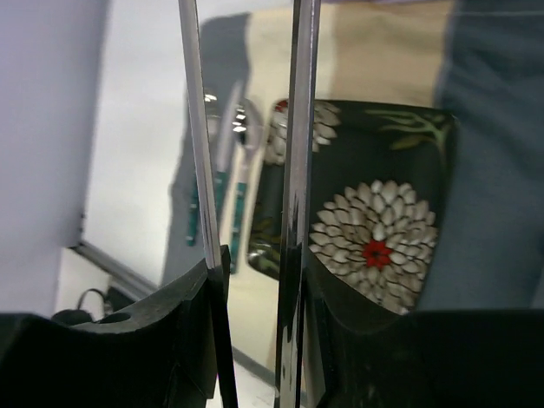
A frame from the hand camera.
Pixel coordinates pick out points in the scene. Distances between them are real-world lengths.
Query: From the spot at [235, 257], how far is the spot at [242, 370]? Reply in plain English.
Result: They're about 14.2 centimeters apart.
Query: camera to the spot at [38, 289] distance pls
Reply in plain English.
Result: 69.0 centimeters, roughly.
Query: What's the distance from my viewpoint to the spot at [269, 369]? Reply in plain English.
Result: The spot at [269, 369] sits about 40.1 centimeters away.
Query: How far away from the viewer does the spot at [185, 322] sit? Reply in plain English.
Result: Roughly 7.2 centimeters.
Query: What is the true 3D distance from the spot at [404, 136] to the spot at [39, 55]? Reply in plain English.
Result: It comes to 63.0 centimeters.
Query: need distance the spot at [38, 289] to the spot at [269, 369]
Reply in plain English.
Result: Around 55.3 centimeters.
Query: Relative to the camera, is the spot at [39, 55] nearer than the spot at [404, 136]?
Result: no
